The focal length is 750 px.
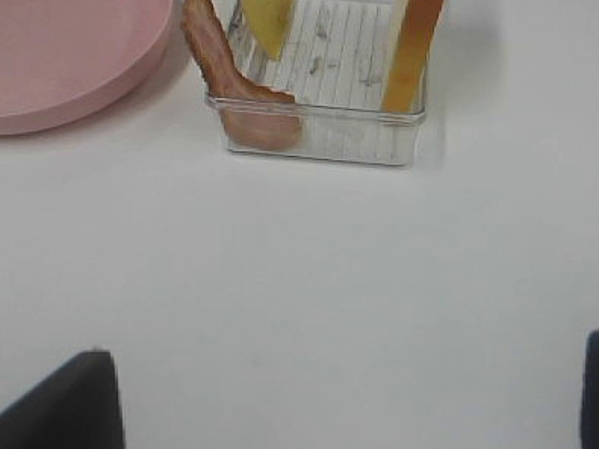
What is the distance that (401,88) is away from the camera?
0.46m

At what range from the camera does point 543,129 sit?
49.1cm

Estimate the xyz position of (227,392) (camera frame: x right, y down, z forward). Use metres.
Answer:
(-0.036, 0.084, 0.384)

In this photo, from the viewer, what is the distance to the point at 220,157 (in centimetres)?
48.3

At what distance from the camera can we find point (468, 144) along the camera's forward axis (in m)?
0.48

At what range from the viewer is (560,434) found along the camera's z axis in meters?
0.36

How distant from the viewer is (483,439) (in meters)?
0.36

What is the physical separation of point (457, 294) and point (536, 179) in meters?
0.10

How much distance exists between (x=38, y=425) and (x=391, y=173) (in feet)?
1.27

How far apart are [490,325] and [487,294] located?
2.0cm

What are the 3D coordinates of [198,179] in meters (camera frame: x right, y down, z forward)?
(-0.062, -0.028, 0.473)

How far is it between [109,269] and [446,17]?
314mm

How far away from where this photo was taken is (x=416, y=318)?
0.41 metres

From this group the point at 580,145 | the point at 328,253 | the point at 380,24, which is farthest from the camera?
the point at 380,24

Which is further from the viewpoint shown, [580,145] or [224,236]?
[580,145]

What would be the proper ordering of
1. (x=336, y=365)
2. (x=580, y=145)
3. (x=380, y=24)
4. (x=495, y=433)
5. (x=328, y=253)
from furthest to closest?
1. (x=380, y=24)
2. (x=580, y=145)
3. (x=328, y=253)
4. (x=336, y=365)
5. (x=495, y=433)

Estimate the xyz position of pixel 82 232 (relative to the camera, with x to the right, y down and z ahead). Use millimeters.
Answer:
(-126, 4, 450)

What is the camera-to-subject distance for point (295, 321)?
407mm

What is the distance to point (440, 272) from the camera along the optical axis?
0.42m

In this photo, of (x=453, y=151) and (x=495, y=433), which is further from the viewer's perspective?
(x=453, y=151)

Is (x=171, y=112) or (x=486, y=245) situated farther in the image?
(x=171, y=112)

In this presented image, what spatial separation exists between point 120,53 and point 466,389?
33.2cm

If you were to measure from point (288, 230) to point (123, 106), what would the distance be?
15.5 cm
